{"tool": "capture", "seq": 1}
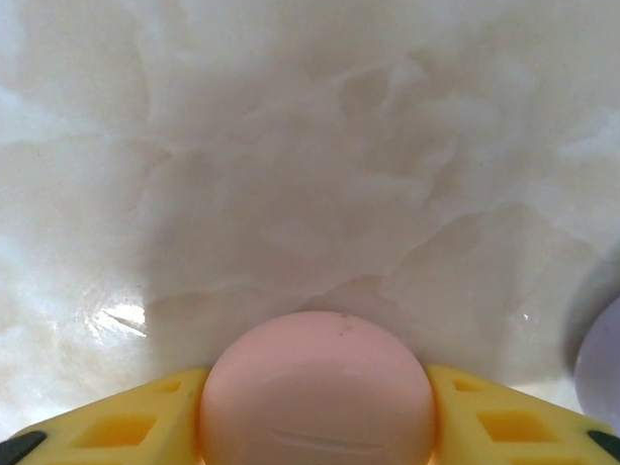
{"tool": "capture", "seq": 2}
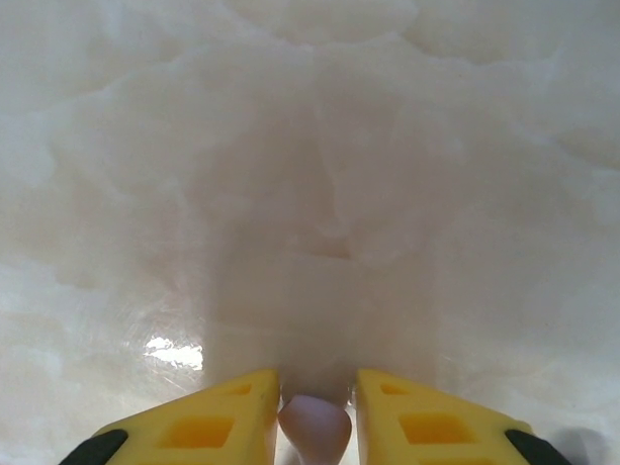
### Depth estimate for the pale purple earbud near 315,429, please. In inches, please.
3.3 inches

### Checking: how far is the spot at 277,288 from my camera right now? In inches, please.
3.4 inches

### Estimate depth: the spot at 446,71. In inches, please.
3.0 inches

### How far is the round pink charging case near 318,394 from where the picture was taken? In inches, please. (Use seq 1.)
2.8 inches

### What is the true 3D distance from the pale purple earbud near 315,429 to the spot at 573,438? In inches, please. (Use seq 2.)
2.5 inches

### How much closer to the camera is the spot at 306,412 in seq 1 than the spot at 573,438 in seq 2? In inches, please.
0.9 inches

